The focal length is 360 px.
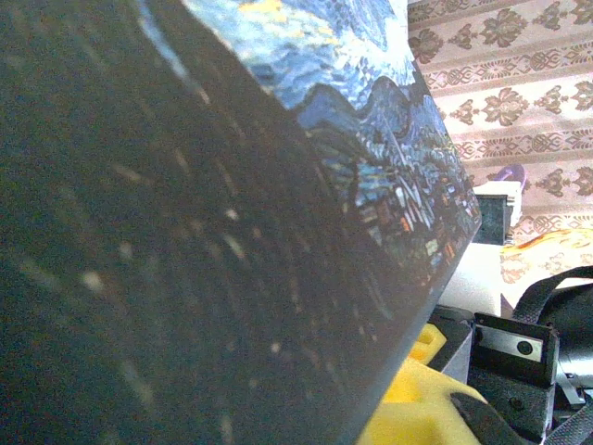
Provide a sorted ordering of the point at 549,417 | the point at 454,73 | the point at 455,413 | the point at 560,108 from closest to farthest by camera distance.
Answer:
1. the point at 455,413
2. the point at 549,417
3. the point at 560,108
4. the point at 454,73

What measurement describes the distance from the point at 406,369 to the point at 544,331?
0.397 feet

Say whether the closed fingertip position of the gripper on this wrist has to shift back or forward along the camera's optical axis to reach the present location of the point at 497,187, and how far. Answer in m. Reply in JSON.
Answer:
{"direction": "forward", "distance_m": 0.079}

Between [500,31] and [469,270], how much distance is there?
25.94 inches

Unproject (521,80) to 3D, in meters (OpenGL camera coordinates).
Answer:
(0.391, 0.252, -0.630)

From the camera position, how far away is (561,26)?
23.74 inches

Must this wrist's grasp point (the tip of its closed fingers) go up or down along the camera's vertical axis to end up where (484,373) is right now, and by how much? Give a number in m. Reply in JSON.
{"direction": "down", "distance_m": 0.035}

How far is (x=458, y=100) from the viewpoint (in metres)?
0.678

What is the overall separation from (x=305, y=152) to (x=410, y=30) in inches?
30.87

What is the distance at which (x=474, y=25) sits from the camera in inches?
26.11

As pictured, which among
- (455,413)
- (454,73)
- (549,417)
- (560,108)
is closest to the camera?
(455,413)

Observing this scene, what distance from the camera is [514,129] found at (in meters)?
0.636

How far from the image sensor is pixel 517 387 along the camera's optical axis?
0.155 meters

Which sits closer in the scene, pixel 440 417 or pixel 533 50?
pixel 440 417

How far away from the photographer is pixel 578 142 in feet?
1.949

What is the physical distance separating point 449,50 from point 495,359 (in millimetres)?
679

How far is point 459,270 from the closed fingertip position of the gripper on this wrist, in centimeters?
11.3

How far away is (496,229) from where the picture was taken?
0.167 m

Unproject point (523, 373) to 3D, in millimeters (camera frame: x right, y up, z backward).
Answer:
(100, -67, -160)

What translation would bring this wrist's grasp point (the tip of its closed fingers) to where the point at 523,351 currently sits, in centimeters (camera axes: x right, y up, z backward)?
(9.7, -2.3, -6.4)

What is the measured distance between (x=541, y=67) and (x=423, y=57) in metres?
0.203

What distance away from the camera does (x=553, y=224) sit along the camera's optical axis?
2.001 feet

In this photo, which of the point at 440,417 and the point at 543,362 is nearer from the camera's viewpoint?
the point at 440,417

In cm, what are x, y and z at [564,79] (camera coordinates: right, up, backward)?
(44.7, 24.2, -60.2)

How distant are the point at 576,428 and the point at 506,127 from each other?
55.8 centimetres

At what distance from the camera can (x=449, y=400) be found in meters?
0.061

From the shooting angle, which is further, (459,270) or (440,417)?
(459,270)
